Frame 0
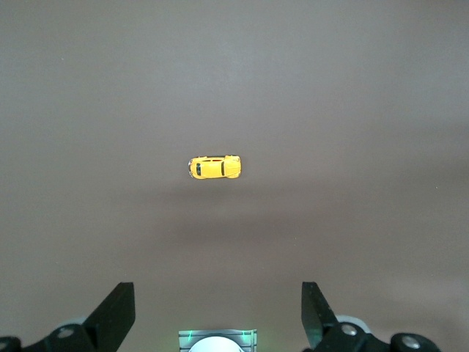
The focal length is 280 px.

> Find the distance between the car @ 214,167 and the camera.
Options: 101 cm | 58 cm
58 cm
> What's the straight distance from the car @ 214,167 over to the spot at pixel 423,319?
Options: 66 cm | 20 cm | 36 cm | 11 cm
66 cm
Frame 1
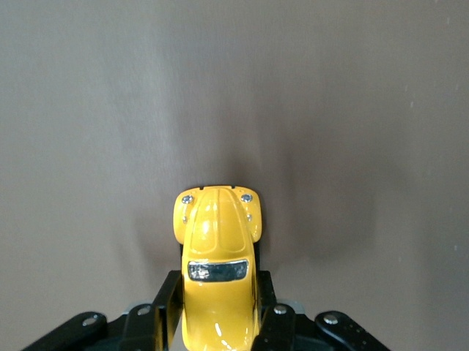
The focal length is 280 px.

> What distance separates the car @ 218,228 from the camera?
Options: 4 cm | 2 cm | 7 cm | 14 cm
14 cm
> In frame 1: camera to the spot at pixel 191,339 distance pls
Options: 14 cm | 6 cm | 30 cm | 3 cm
14 cm
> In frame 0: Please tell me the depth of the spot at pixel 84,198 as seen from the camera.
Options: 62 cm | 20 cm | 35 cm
62 cm
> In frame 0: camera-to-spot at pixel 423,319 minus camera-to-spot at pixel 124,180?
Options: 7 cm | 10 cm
10 cm
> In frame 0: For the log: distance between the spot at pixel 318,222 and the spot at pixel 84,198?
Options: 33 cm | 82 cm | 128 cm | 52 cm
52 cm
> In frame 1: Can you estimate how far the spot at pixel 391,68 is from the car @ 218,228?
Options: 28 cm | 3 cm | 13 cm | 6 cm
13 cm
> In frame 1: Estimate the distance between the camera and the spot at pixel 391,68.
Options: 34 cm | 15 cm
15 cm
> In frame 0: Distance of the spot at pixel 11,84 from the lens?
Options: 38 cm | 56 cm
56 cm
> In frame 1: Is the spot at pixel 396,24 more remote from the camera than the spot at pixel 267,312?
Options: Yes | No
Yes
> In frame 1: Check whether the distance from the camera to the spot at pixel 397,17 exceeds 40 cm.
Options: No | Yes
No
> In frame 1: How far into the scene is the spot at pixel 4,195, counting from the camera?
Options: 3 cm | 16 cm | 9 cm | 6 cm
16 cm
